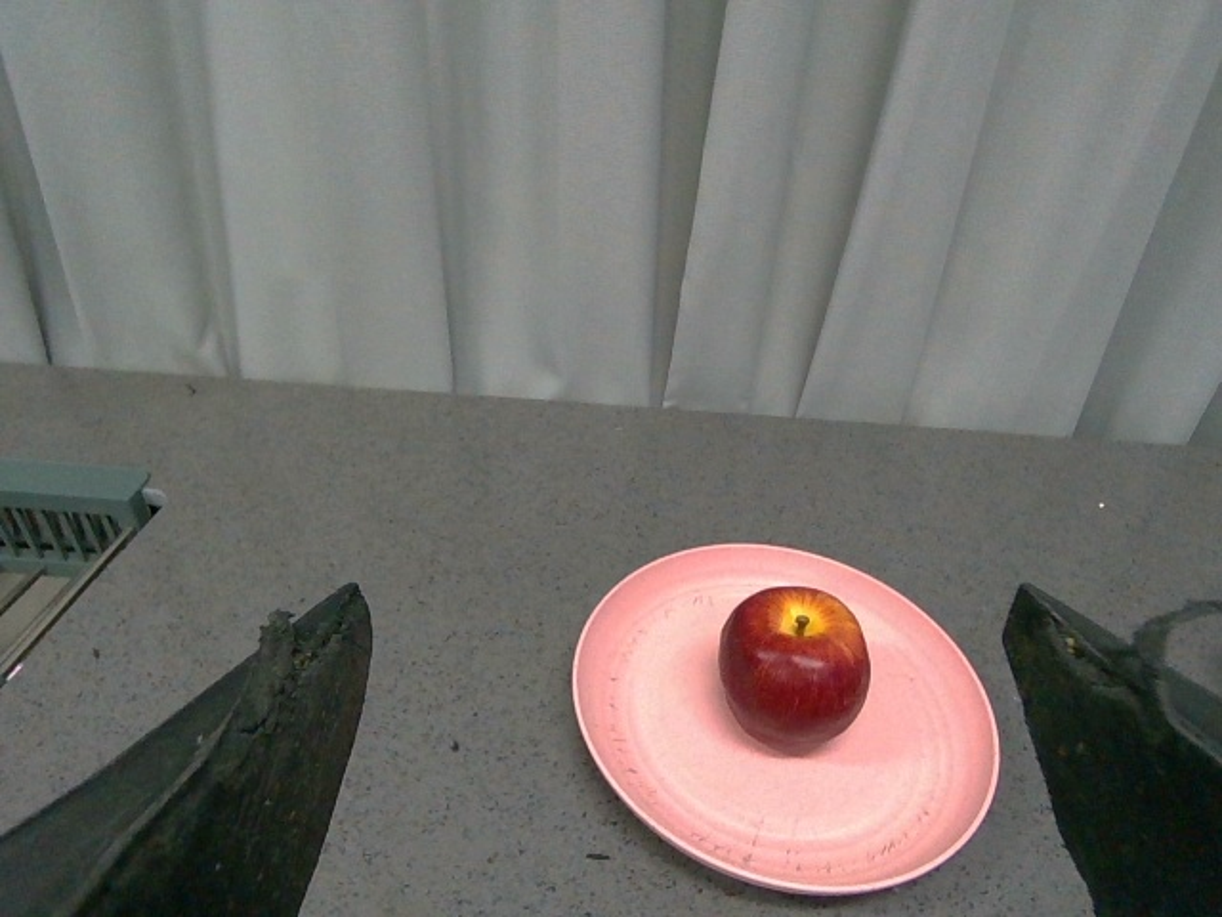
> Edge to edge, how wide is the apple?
0.073 m
